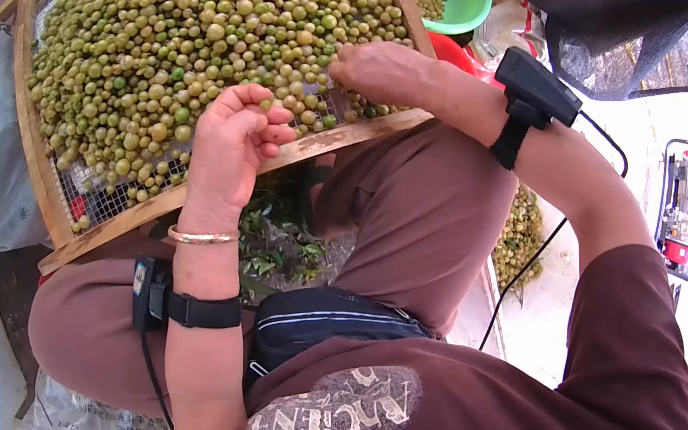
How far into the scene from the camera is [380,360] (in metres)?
0.238

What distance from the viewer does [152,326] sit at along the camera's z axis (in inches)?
8.64

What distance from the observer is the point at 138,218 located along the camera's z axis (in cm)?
28.4

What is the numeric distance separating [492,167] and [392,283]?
168mm

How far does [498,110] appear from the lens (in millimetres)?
220

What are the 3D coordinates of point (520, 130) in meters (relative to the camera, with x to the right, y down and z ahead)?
(0.140, -0.071, 0.211)

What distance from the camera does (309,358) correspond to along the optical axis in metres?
0.278

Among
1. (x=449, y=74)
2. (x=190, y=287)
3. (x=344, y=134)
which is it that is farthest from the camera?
(x=344, y=134)

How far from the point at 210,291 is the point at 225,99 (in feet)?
0.541

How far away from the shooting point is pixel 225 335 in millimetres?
244

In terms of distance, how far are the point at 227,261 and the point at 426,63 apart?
0.820 feet

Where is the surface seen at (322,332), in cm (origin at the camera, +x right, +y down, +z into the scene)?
(-2.1, 11.5, 28.9)

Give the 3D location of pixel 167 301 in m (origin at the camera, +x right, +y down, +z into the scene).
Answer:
(-0.149, 0.069, 0.222)

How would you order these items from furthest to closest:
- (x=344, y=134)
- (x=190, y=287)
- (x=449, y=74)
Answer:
(x=344, y=134) → (x=449, y=74) → (x=190, y=287)

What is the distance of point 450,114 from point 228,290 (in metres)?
0.244

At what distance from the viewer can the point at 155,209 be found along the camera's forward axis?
286 mm

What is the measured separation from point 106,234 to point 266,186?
0.350m

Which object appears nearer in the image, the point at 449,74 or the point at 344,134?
the point at 449,74

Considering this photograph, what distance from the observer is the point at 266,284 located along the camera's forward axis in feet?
2.105

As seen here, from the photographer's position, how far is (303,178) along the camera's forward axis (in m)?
0.598

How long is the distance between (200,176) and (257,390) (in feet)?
0.711

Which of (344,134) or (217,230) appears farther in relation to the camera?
(344,134)
